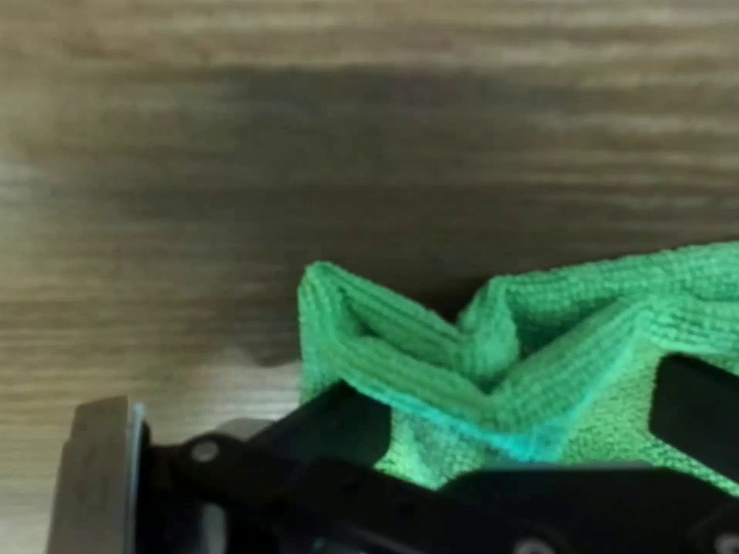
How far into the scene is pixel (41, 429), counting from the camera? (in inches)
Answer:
~5.5 in
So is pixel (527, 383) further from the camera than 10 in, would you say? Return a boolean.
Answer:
false
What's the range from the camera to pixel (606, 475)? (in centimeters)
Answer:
~9.1 cm
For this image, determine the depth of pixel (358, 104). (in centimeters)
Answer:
~10.8 cm
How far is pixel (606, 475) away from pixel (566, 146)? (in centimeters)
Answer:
~6.3 cm
